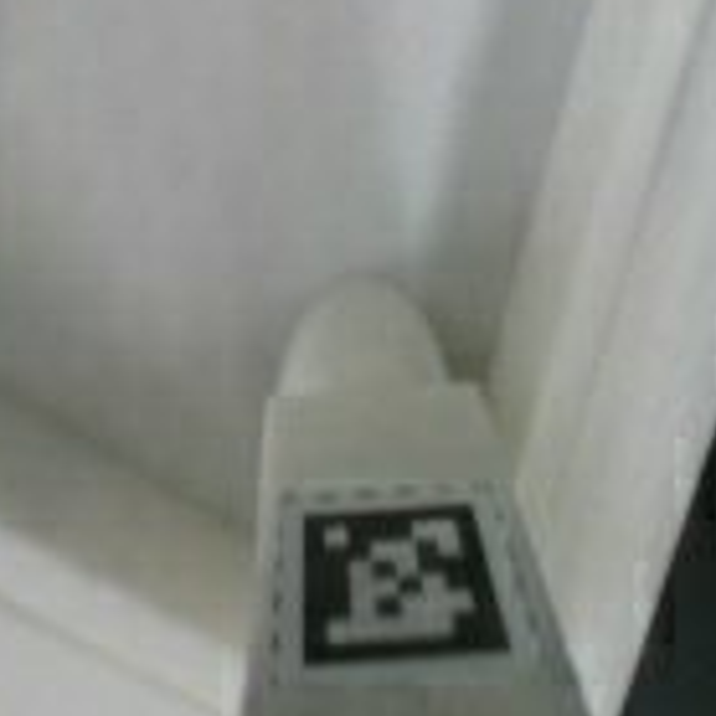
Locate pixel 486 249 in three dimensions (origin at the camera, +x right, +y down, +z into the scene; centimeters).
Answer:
(2.4, -1.1, 15.0)

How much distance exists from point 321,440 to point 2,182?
0.072 meters

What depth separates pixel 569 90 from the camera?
0.477 feet

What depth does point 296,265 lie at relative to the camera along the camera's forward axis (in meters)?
0.148

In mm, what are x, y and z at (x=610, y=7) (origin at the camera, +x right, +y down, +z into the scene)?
(41, -32, 135)

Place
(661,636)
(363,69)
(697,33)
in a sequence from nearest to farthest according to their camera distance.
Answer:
(697,33)
(363,69)
(661,636)

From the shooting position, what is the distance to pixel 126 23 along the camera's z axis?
13.8 cm

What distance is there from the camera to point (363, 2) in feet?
0.460

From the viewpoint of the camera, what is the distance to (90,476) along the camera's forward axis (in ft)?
0.476

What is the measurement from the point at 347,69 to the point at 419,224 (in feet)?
0.067

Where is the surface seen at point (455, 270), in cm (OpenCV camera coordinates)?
(1.8, -0.9, 15.0)

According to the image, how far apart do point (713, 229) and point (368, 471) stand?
2.44 inches

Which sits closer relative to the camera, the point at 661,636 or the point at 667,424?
the point at 667,424

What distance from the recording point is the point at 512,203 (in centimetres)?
14.9

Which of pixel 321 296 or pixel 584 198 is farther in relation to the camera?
pixel 321 296

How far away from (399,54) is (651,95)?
0.043 m

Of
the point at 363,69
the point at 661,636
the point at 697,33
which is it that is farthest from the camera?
the point at 661,636

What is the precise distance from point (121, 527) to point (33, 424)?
0.021 m

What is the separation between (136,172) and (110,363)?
2.1 cm

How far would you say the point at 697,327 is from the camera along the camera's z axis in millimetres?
127

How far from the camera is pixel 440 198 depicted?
148 mm

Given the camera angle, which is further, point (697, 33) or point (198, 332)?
point (198, 332)

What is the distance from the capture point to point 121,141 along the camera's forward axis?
0.141m
